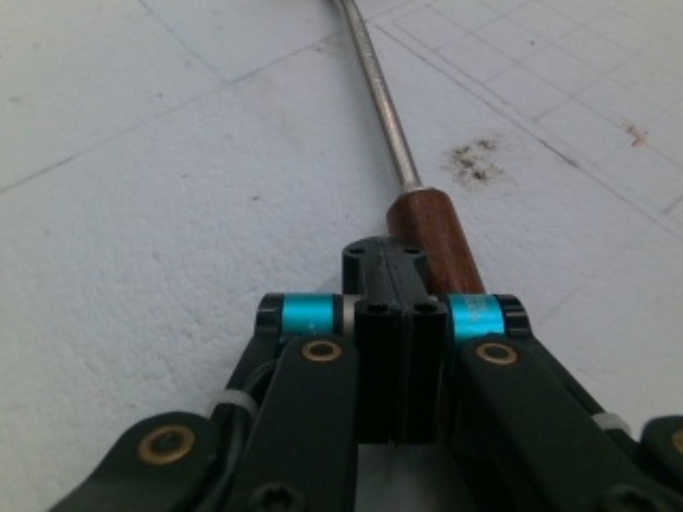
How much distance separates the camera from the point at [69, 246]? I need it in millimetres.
The point at [69, 246] sits about 119 millimetres away.
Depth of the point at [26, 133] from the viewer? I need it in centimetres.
14.1 centimetres or so.
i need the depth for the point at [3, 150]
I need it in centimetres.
About 13.6 centimetres from the camera.
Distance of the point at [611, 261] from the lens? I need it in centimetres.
About 12.1 centimetres from the camera.
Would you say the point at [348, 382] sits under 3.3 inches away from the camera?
Yep
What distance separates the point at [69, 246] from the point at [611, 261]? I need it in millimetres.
About 141 millimetres, straight-line.
